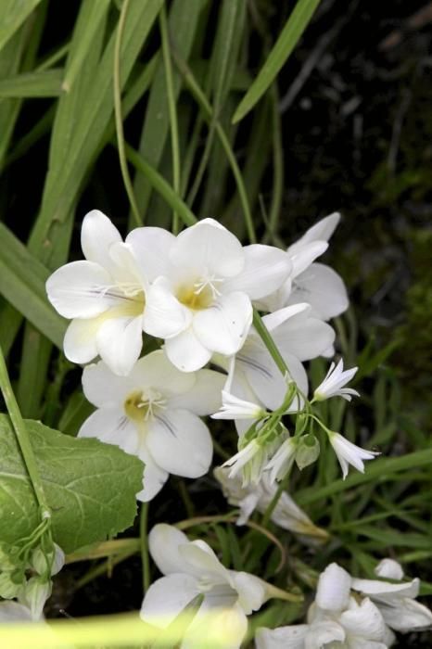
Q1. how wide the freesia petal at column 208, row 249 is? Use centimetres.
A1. 2.3 centimetres

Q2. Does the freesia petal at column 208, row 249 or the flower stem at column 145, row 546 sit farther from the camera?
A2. the flower stem

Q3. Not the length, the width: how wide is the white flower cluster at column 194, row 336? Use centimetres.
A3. 12.2 centimetres

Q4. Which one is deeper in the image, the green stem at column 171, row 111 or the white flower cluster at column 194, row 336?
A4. the green stem

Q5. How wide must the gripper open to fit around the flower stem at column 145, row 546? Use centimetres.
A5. 0.3 centimetres

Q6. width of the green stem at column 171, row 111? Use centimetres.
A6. 0.3 centimetres

